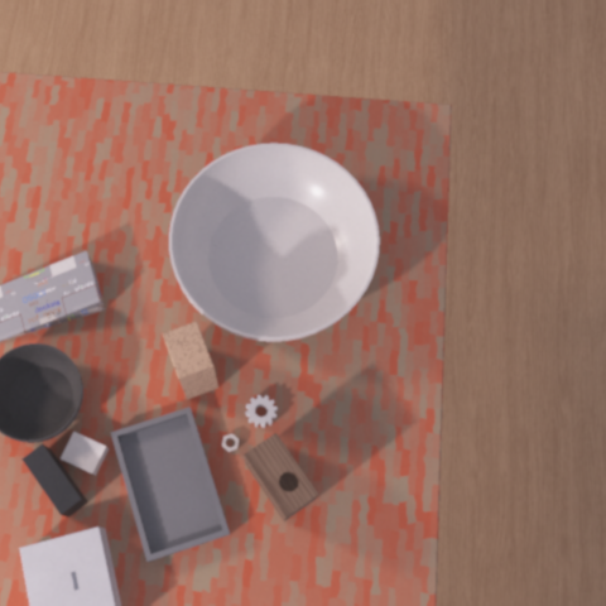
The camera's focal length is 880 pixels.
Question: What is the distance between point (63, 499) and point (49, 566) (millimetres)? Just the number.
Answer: 64

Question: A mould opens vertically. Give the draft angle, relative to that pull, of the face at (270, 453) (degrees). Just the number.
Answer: 90

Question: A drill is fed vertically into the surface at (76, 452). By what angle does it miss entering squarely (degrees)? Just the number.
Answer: 0

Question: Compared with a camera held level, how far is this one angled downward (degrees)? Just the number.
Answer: 73

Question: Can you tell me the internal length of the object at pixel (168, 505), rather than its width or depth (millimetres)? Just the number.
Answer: 124

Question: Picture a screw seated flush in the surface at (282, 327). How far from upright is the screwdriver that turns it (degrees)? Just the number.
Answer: 43

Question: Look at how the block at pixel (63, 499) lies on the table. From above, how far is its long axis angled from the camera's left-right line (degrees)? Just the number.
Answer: 51

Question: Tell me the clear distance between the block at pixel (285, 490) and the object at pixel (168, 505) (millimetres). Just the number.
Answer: 36

